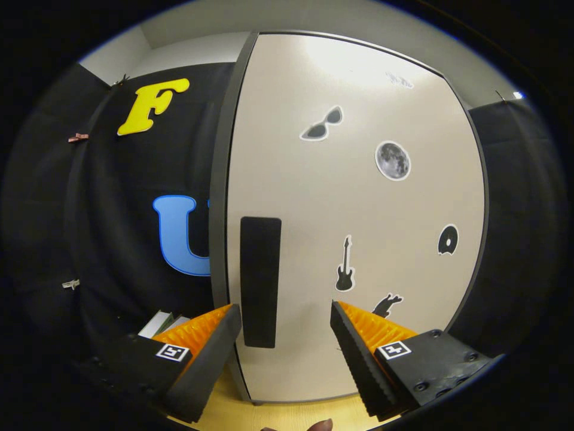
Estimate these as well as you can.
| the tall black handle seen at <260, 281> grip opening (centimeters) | 3.5 |
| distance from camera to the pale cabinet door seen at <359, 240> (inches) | 6.9 |
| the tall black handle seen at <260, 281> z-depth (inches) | 6.7 |
